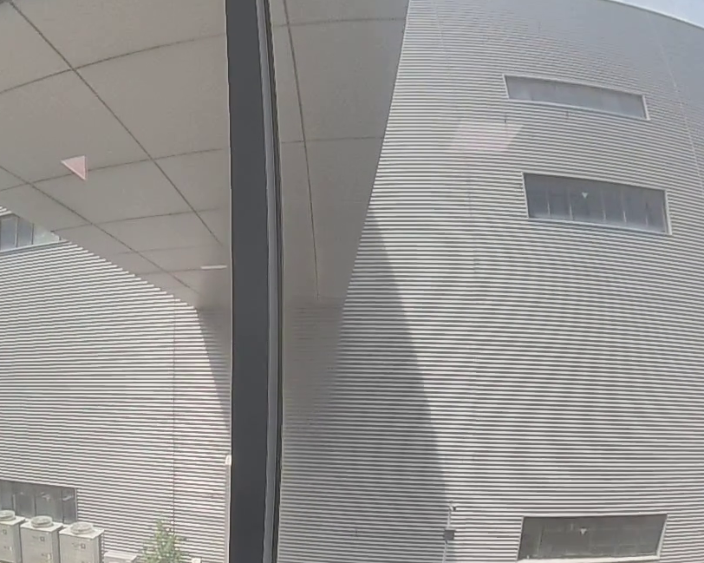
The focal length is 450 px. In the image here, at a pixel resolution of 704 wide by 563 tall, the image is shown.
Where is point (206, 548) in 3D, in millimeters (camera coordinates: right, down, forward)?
(-278, 555, 798)

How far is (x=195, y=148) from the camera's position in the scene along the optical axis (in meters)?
0.969

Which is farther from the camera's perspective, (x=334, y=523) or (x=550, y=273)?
(x=550, y=273)

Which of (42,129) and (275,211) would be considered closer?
(275,211)

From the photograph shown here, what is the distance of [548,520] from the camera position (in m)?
0.851

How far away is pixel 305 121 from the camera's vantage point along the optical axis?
0.980 m

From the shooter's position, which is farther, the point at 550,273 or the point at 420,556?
the point at 550,273

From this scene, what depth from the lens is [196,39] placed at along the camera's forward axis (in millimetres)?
1019

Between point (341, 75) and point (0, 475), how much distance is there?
48.72 inches

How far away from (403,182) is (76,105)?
793 millimetres

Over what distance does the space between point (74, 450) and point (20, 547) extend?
12.89 inches

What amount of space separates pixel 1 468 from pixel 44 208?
66.9 cm

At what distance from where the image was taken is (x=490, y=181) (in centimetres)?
97.7

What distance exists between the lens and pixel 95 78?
1003mm

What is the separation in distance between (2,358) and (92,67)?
30.84 inches

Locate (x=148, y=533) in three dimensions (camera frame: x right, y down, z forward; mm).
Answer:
(-416, 536, 794)

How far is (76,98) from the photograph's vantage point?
992 mm

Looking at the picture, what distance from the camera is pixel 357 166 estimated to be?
967mm

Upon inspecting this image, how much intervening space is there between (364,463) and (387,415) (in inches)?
4.13

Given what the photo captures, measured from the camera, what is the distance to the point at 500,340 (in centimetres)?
91.4

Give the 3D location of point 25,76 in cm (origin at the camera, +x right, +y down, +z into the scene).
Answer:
(-81.3, -62.6, 101.0)
